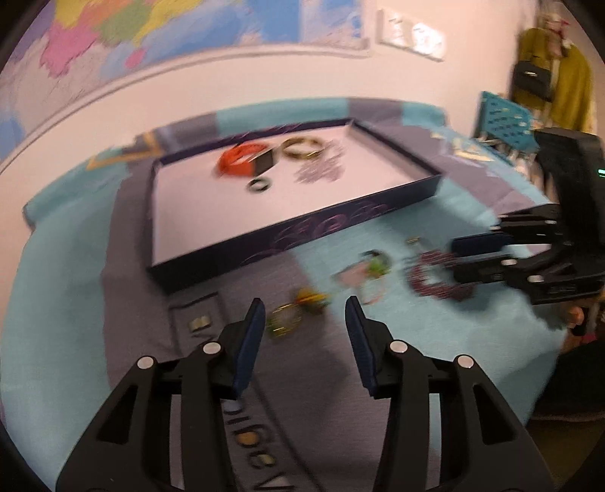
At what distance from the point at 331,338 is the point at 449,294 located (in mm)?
101

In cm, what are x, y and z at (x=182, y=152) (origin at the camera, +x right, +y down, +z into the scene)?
(-15.4, -11.5, 24.7)

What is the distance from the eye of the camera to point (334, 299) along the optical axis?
15.2 centimetres

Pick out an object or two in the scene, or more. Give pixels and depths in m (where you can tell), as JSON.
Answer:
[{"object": "dark blue box lid", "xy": [303, 235], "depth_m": 0.177}, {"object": "teal crate", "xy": [504, 121]}, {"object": "hanging yellow coat", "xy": [572, 85]}, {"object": "purple bead bracelet", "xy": [434, 277]}, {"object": "green-stone bracelet", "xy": [373, 265]}]

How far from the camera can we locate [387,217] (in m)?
0.211

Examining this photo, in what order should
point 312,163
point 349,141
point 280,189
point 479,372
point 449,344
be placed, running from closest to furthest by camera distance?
point 479,372
point 449,344
point 280,189
point 312,163
point 349,141

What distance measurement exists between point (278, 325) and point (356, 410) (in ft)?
0.233

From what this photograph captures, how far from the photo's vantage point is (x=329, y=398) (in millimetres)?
108

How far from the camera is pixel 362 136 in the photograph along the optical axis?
1.053ft

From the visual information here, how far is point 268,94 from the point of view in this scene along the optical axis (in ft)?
1.126

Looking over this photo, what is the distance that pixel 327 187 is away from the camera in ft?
0.787

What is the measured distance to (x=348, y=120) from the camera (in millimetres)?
329

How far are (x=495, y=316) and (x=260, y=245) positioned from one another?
0.650 feet

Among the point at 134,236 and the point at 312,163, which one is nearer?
the point at 134,236

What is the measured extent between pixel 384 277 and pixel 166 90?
0.392m

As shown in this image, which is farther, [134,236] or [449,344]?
[134,236]

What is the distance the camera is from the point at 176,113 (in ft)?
0.954

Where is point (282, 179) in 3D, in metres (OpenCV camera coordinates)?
(-0.024, -0.070, 0.246)
